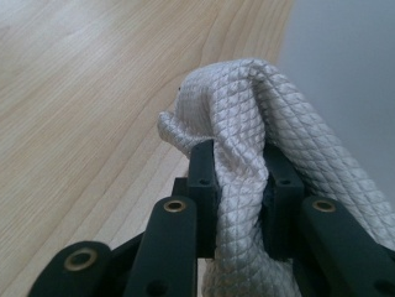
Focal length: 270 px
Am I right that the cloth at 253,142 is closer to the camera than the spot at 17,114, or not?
yes
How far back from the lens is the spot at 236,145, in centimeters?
9 cm
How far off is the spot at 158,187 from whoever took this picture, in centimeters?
15 cm
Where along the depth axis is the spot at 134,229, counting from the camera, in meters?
0.14 m
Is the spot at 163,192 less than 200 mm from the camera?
yes
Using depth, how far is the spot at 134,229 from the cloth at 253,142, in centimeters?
9 cm
